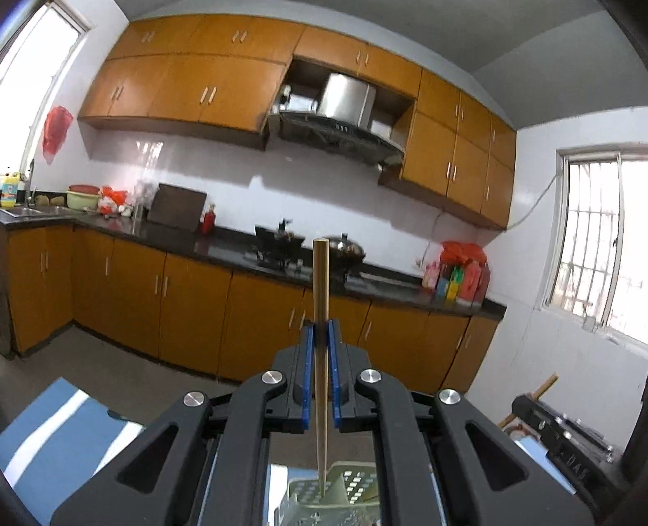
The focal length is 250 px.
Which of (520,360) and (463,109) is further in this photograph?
(463,109)

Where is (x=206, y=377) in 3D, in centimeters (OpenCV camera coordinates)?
(-70.9, 69.6, 130.9)

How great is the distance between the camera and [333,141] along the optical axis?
1523 millimetres

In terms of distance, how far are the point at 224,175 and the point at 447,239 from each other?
6.206ft

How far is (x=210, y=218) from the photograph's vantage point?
63.57 inches

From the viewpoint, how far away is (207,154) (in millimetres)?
1606

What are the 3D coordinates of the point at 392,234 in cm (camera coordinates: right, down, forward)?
(53.5, -22.6, 194.2)

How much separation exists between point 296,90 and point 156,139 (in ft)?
3.819

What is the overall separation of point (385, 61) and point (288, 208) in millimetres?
1318

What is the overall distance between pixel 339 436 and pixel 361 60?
2345 millimetres

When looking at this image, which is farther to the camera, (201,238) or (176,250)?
(201,238)

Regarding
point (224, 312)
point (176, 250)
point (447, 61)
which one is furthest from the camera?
point (447, 61)

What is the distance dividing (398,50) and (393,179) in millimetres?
1130

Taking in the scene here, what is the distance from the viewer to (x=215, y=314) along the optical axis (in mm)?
1236

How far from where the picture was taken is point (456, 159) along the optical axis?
5.114 feet

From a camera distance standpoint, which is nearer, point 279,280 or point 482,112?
point 279,280

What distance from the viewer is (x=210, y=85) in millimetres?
1190

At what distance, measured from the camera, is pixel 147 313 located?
3.808 ft

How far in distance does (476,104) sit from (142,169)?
274.3 centimetres

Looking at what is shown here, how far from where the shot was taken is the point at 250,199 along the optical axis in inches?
67.43

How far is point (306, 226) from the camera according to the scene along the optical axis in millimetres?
1812

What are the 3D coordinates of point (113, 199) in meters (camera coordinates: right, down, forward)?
(-1.582, -0.478, 1.380)

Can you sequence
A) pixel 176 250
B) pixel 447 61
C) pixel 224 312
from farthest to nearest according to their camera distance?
1. pixel 447 61
2. pixel 224 312
3. pixel 176 250
